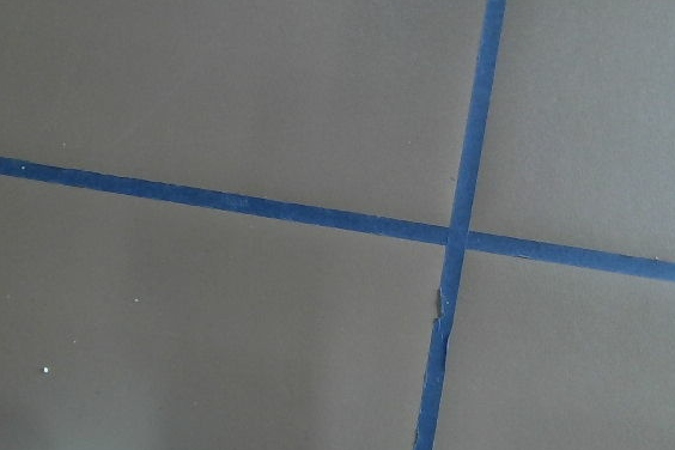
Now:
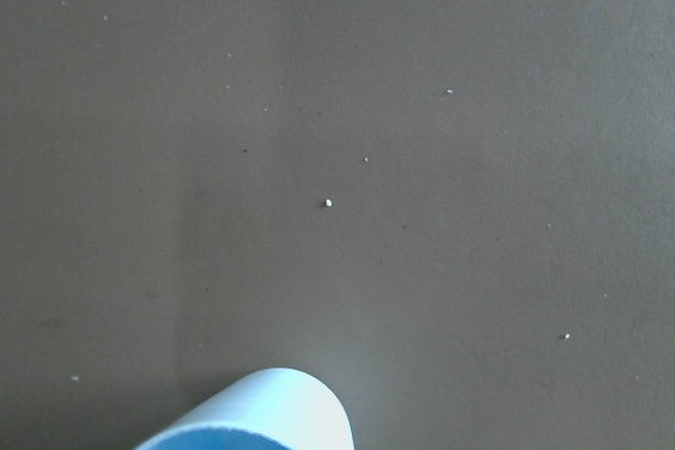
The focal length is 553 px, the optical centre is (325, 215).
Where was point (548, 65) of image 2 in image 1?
[206, 288]
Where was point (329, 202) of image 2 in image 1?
[46, 370]
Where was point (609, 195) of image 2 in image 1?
[240, 385]
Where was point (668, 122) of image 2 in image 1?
[283, 338]
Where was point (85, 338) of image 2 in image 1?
out of view
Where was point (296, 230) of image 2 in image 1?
[22, 387]
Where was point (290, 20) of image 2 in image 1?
[30, 235]
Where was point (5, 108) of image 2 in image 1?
out of view
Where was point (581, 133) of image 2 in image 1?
[224, 339]
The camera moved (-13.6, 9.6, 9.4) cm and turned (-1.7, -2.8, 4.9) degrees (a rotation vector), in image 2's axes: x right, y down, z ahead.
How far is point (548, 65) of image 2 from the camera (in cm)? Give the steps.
Same point in image 1: (206, 288)
Lens distortion: small
Without the rotation = (206, 288) rotated by (1.7, 2.8, -4.9) degrees = (240, 279)
Disparity in x = 240 - 548 = -308 px
Pixels from centre = 240 - 325 = -85 px
Depth = (focal length * move right - pixels from centre * move ahead) / disparity = (553 * (-13.6) - (-85) * 9.4) / (-308) = (-7520.8 - (-799)) / (-308) = -6721.8 / (-308) = 21.8 cm
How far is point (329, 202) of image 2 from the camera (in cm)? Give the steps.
Same point in image 1: (46, 370)
Lens distortion: small
Without the rotation = (46, 370) rotated by (1.7, 2.8, -4.9) degrees = (94, 371)
Disparity in x = 94 - 329 = -235 px
Pixels from centre = 94 - 325 = -231 px
Depth = (focal length * move right - pixels from centre * move ahead) / disparity = (553 * (-13.6) - (-231) * 9.4) / (-235) = (-7520.8 - (-2171.4)) / (-235) = -5349.4 / (-235) = 22.8 cm
